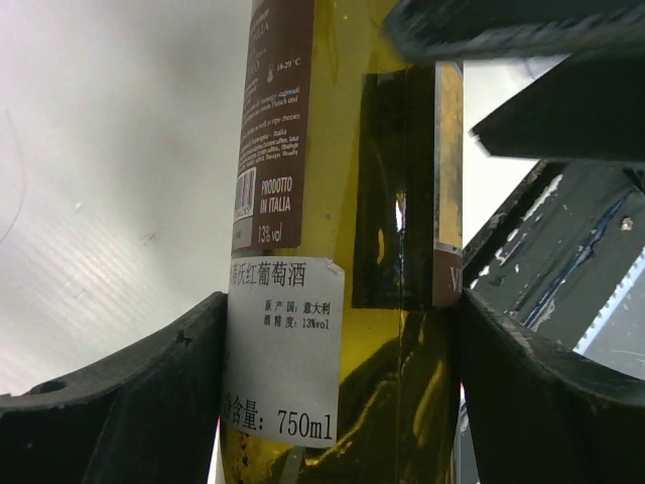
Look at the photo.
The z-distance from the camera to the surface at x=257, y=273 is 11.4 cm.
Measured in 3D, the distance from the surface at x=327, y=200 to the surface at x=257, y=273 is 2.6 cm.
Seen from the camera, the surface at x=327, y=200 lies at a depth of 11.0 cm.
The surface at x=93, y=326 sits 21.9 cm from the camera.
In camera coordinates, the surface at x=333, y=388 has a depth of 10.1 cm.
The surface at x=205, y=290 sits 23.5 cm from the camera.
